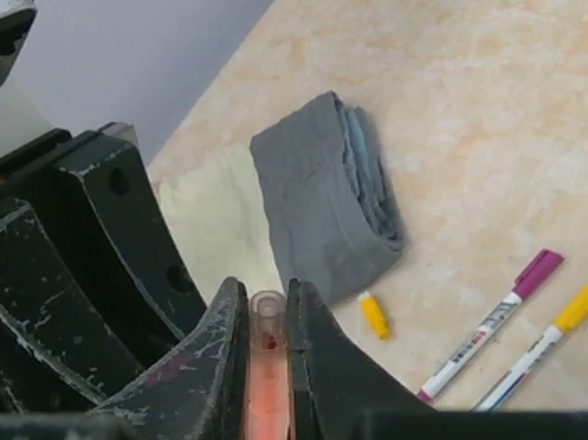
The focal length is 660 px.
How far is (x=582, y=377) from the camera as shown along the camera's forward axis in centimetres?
41.4

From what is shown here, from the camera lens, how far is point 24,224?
156 mm

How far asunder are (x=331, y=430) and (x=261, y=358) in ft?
0.254

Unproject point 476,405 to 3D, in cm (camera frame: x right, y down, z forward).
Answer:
(12.1, 12.3, 43.8)

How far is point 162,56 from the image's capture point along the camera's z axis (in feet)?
2.716

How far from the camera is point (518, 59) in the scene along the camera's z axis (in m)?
0.577

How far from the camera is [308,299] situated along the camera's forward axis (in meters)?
0.131

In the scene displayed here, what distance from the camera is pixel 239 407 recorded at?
107 millimetres

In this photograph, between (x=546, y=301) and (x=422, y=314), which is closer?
(x=546, y=301)

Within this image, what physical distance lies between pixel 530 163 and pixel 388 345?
18.0 centimetres

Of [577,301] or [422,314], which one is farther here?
[422,314]

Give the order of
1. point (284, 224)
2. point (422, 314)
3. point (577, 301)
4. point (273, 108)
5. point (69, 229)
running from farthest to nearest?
point (273, 108), point (284, 224), point (422, 314), point (577, 301), point (69, 229)

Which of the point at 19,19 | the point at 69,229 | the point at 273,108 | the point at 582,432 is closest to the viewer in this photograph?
the point at 582,432

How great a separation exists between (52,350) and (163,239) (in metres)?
0.043

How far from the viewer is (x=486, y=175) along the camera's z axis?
0.530 m

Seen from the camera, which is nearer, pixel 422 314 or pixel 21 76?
pixel 422 314

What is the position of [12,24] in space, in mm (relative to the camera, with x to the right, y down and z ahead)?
(-61, -43, 141)

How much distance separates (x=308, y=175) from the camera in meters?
0.584

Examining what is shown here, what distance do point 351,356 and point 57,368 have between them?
0.296ft

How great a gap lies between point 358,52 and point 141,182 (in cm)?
54.8

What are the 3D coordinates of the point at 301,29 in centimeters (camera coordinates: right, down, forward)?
(0.9, -22.4, 77.1)

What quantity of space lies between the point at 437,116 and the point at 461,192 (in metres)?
0.090

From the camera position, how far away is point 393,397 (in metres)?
0.084
